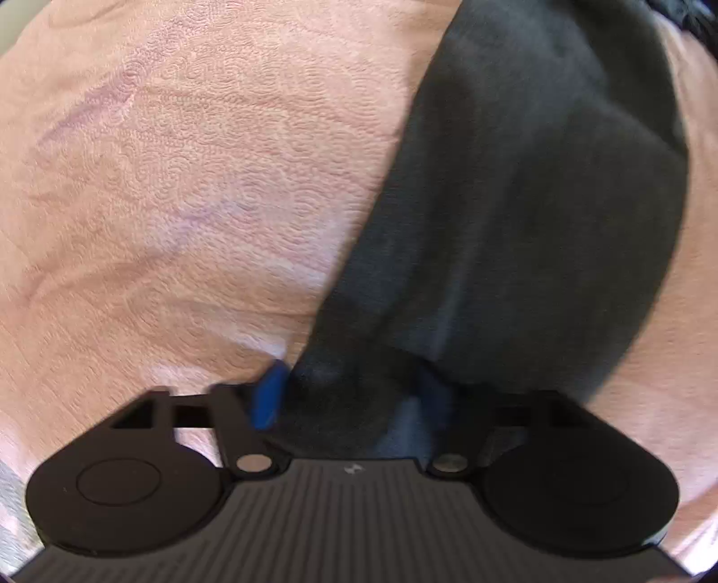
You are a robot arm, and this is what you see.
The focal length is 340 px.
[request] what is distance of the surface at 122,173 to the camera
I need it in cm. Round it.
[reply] ~15 cm
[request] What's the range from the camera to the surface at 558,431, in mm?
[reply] ~64 mm
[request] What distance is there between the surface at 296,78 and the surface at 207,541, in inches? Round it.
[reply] ~7 in
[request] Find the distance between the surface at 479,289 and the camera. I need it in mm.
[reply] ~139 mm
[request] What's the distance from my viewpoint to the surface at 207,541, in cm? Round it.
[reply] ~4 cm
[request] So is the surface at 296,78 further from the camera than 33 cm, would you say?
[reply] no
